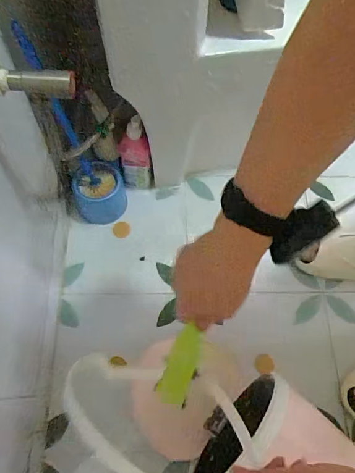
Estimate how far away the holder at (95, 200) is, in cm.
82.7
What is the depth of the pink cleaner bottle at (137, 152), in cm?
82.1
